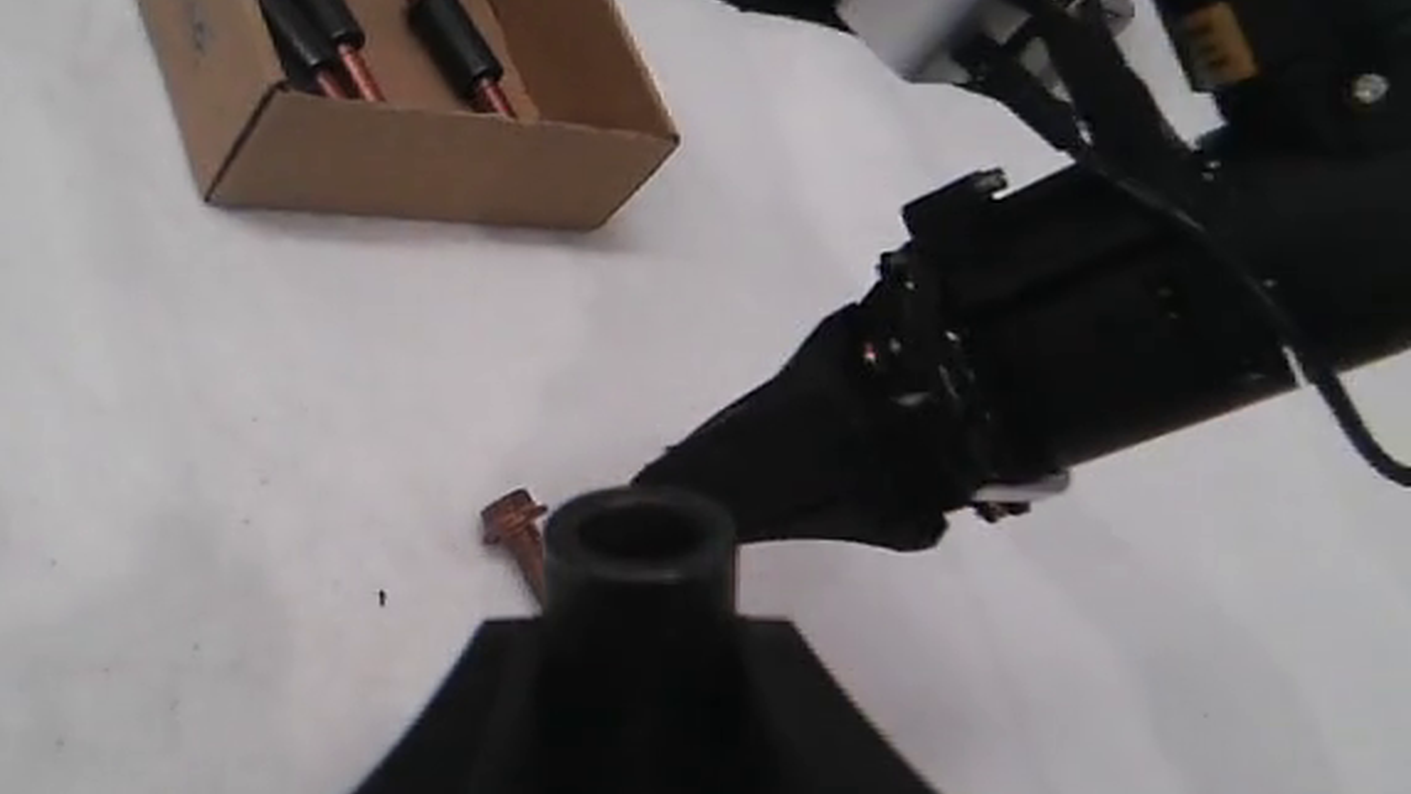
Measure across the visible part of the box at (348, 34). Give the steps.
Physical span ≈ 15.7 cm
Edges: (151, 34), (627, 34)
Span in pixels = 627 − 151 = 476 px
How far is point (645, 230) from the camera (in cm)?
45.6
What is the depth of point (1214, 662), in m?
0.54
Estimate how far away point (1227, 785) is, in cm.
48.8
